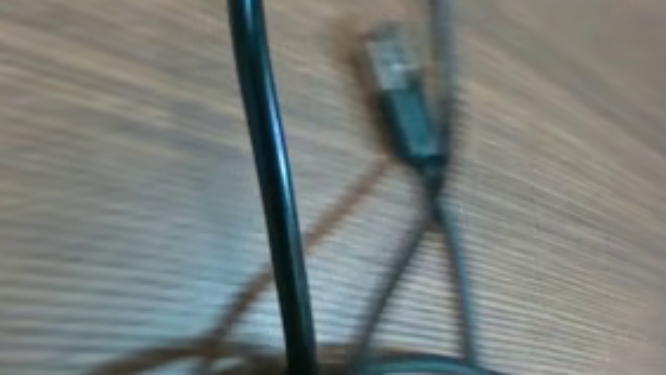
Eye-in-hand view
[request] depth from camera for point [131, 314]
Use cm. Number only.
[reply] 13.0
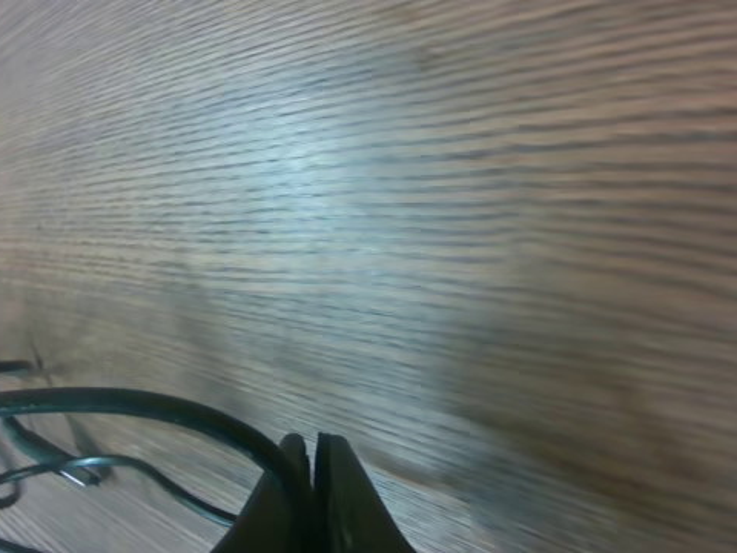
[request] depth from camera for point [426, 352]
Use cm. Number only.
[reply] 11.1
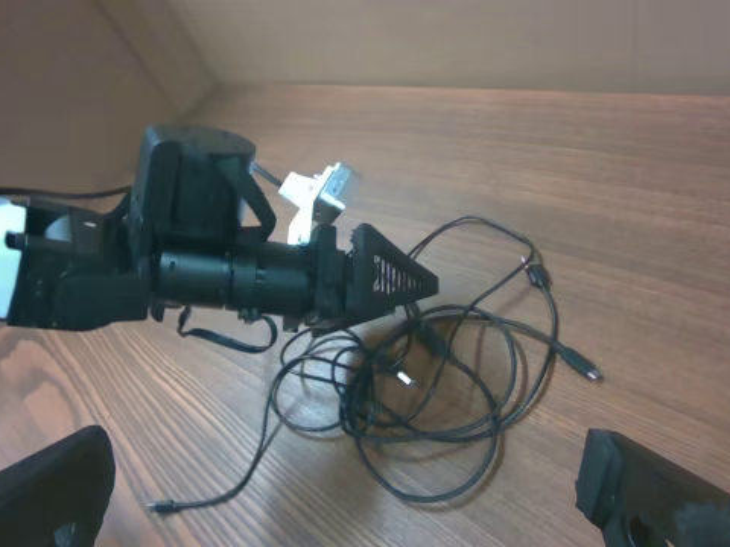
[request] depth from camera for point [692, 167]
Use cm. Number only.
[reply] 44.7
